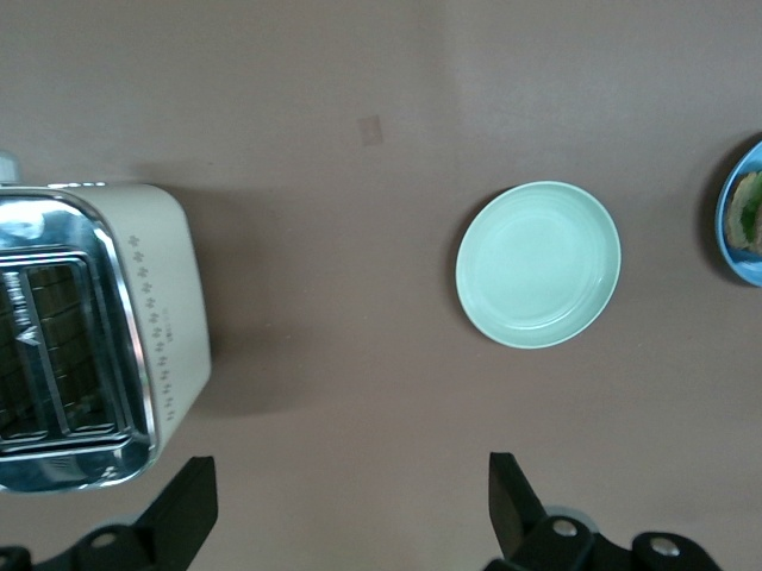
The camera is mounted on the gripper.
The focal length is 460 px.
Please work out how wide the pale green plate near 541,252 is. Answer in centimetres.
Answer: 19.9 centimetres
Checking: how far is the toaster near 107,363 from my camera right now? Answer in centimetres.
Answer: 35.7 centimetres
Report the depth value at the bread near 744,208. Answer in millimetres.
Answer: 537 millimetres
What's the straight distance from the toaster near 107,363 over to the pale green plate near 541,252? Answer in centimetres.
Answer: 45.6 centimetres
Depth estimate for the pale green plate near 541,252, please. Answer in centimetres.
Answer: 54.8 centimetres
